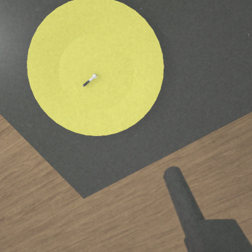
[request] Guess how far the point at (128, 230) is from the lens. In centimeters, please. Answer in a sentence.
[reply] The distance between the lens and the point at (128, 230) is 175.9cm.
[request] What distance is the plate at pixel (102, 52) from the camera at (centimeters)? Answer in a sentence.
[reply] Looking through the camera, the plate at pixel (102, 52) is about 38.2cm away.
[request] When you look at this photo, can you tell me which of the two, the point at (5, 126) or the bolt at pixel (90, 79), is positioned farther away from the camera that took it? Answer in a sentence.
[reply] Ranking the point at (5, 126) and the bolt at pixel (90, 79) by depth, the farther comes out as the point at (5, 126).
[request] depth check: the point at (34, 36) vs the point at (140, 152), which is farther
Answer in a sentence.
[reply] Of the point at (34, 36) and the point at (140, 152), the more distant from the viewpoint is the point at (140, 152).
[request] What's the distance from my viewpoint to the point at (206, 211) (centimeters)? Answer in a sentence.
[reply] The point at (206, 211) lies at roughly 173.5cm from the camera.
